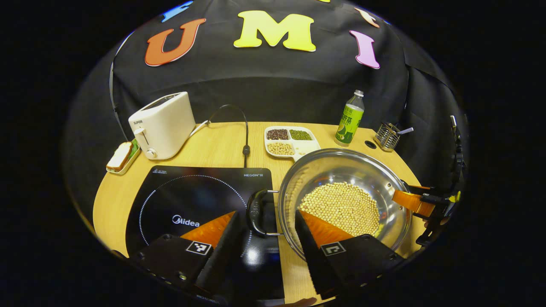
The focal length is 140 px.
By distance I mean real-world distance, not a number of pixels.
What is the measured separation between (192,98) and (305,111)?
0.50 meters

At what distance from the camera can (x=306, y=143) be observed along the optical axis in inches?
14.43

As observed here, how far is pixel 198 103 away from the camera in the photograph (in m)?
0.48

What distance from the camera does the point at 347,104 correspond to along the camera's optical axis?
1.025 ft

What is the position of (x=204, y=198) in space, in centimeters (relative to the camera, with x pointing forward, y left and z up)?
(17.9, 10.1, -7.4)

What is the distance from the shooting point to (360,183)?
0.23 meters

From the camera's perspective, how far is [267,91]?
0.50m

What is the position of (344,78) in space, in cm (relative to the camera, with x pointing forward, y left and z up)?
(45.1, -32.7, 39.2)

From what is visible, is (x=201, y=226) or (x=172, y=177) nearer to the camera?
(x=201, y=226)

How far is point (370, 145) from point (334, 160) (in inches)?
11.36

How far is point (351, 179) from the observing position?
0.796 feet

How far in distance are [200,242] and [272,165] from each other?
25.2cm

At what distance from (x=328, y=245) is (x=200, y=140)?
0.43 meters

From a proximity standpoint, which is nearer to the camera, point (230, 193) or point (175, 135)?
point (230, 193)

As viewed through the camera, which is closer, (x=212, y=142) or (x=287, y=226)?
(x=287, y=226)

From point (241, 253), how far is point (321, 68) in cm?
68.3

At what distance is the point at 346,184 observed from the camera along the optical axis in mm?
241

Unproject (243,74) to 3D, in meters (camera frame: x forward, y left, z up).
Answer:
(0.436, 0.111, 0.359)

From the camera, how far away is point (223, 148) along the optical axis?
0.35 meters

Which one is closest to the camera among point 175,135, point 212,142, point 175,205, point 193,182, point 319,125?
point 175,205

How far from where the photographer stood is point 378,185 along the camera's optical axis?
0.21 metres

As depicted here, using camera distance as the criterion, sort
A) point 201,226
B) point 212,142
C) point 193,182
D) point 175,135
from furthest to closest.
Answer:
point 212,142
point 175,135
point 193,182
point 201,226

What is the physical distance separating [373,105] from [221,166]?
2.373ft
